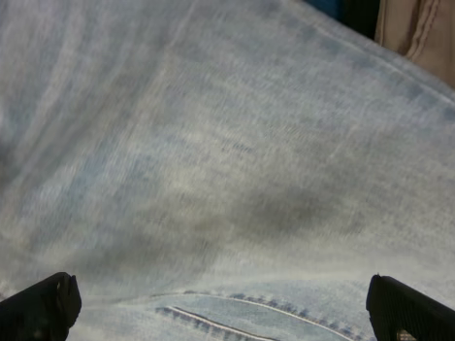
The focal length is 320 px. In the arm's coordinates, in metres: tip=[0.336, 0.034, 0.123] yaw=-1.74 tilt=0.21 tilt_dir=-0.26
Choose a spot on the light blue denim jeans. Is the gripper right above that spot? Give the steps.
Light blue denim jeans: at (208, 155)
Spot straight below the gripper: (220, 188)
Error right in the picture ≈ -0.009 m
Error up in the picture ≈ 0.021 m
Picture right, in the arm's axes = (cos(yaw), sin(yaw)) = (cos(-1.74), sin(-1.74)) = (-0.168, -0.986)
Picture up, in the arm's axes = (-sin(yaw), cos(yaw)) = (0.986, -0.168)
Move = error right · picture right + error up · picture up = -0.009 · (-0.168, -0.986) + 0.021 · (0.986, -0.168) = (0.022, 0.005) m
Target = tip + move = (0.336, 0.034) + (0.022, 0.005) = (0.358, 0.039) m
Length of the move = √(0.022² + 0.005²) = 0.023 m
Lined up (within 0.02 m)? 0.023 ≥ 0.02, so no
